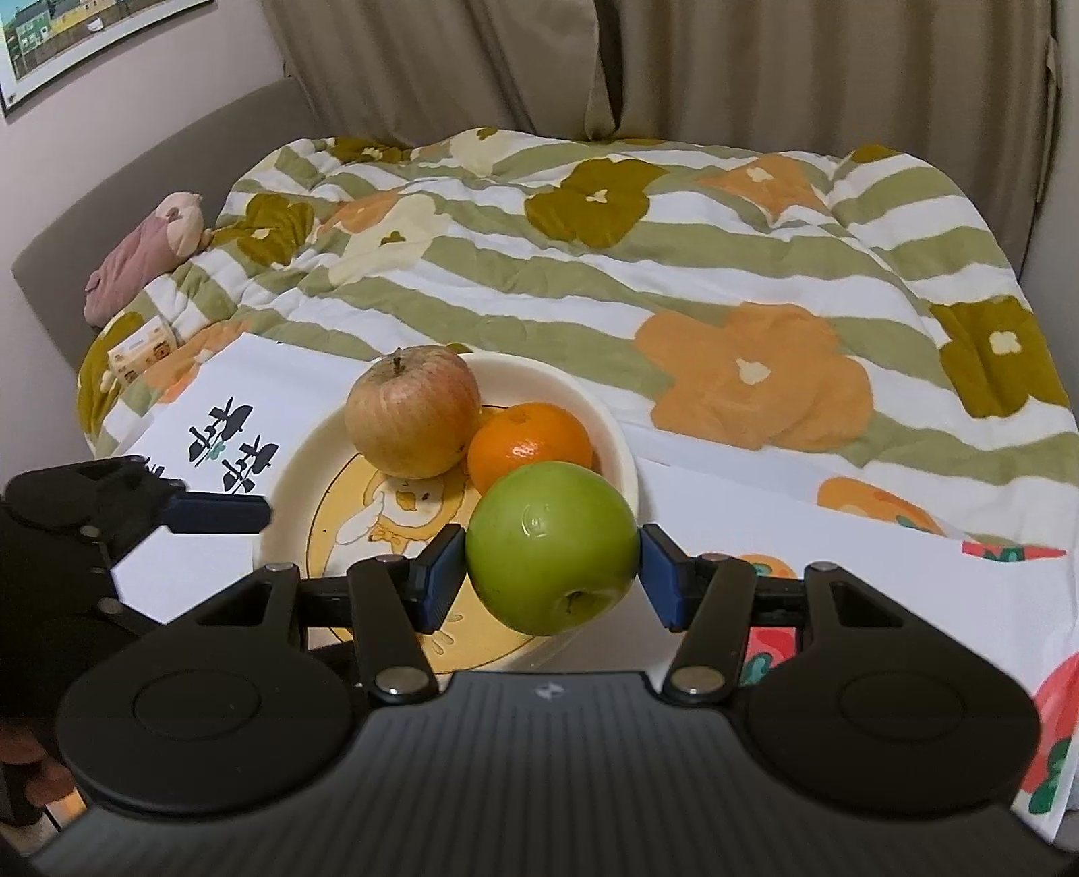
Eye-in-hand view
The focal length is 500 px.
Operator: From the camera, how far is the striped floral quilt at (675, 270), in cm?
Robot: That's 66.0 centimetres.
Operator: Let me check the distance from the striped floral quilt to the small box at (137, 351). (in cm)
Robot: approx 99.9 centimetres
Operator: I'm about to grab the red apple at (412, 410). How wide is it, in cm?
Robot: My estimate is 7.3 centimetres.
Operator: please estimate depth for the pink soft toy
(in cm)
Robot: Its depth is about 84.9 centimetres.
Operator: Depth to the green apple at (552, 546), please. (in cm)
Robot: The depth is 11.8 centimetres.
